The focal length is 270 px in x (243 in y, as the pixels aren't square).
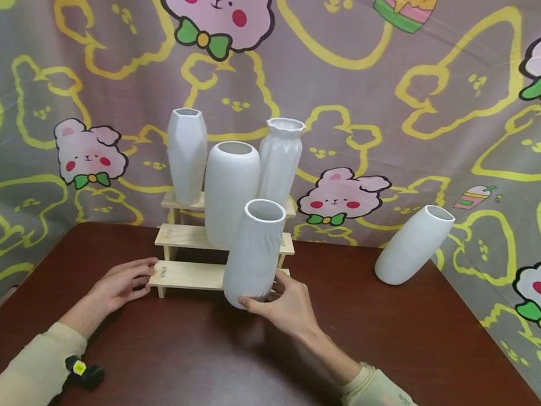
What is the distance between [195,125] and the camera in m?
0.443

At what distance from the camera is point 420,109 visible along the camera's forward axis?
51.4 cm

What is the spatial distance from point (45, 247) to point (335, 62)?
74.2cm

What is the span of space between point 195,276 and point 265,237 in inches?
10.59

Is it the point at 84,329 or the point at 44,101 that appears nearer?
the point at 84,329

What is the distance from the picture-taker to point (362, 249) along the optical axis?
811 mm

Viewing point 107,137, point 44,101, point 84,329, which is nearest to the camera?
point 84,329

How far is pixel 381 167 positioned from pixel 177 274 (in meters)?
0.504

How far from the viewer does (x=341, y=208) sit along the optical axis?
68.8cm

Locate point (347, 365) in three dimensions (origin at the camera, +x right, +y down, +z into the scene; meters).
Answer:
(0.109, 0.256, 0.394)

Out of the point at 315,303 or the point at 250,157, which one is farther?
the point at 315,303

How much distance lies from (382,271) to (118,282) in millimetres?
586

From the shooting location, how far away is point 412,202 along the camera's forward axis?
0.660m

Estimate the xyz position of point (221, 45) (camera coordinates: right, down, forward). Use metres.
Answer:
(-0.088, -0.310, 0.465)

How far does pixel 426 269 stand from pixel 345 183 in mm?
373

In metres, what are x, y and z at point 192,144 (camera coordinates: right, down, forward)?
(-0.138, -0.116, 0.460)

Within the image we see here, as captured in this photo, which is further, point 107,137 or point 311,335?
point 107,137

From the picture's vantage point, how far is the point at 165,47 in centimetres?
42.3

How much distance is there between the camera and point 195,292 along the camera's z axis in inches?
22.87

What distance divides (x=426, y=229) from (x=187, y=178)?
1.635 feet

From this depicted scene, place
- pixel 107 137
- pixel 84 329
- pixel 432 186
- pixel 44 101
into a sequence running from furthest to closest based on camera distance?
1. pixel 432 186
2. pixel 107 137
3. pixel 44 101
4. pixel 84 329

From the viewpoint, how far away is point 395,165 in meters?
0.590

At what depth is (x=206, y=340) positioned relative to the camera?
49.2 centimetres
